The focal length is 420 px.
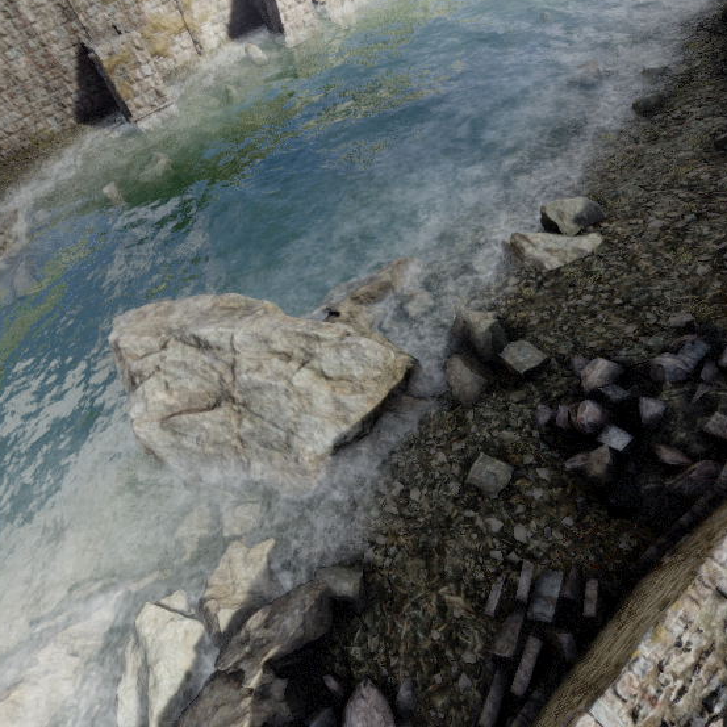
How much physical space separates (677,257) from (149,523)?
13332mm

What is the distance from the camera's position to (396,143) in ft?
57.3

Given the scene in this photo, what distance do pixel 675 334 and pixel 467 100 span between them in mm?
14633

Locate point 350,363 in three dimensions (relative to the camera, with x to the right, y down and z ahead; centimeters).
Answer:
(-29, -2, 857)

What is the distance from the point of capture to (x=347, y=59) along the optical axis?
21.2 m

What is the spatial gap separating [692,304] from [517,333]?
2.98 m

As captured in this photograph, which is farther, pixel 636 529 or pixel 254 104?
pixel 254 104

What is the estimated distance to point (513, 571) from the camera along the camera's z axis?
6.64 m

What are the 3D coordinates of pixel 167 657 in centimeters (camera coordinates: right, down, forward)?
(-341, 509, 735)

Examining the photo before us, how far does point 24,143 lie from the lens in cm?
2012

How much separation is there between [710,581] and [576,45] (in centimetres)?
2054

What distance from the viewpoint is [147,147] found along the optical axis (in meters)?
20.0

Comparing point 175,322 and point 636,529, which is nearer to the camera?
point 636,529

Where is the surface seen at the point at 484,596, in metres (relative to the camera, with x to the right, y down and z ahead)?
(1.81, 3.50, 6.58)

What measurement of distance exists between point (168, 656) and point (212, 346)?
18.9 feet

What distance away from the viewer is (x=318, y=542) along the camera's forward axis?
826 cm

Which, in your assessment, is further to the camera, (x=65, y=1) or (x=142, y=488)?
(x=65, y=1)

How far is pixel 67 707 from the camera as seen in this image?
26.7 ft

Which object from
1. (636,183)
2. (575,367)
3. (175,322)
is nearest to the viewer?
(575,367)

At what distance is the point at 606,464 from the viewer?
657 centimetres

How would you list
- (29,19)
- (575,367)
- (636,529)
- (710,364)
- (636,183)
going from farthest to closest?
1. (29,19)
2. (636,183)
3. (575,367)
4. (710,364)
5. (636,529)

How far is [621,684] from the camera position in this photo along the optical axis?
375cm

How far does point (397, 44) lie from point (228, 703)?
26.3m
